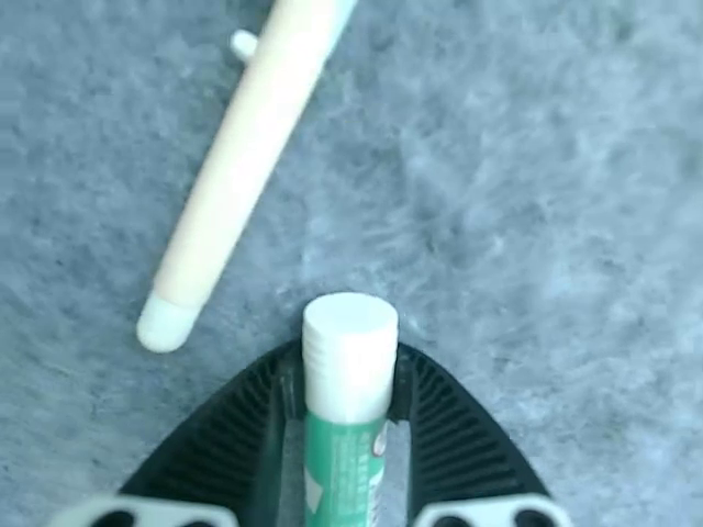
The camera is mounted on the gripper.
Q1. please estimate depth for the cream pen at <247, 154>
(in millimetres)
A1. 92 mm

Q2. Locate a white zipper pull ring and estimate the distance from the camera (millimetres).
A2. There isn't a white zipper pull ring in this view.

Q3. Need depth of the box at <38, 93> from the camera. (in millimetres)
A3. The camera can't see the box from here.

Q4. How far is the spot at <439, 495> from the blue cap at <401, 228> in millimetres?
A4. I'd need a view that shows the blue cap, and this one doesn't.

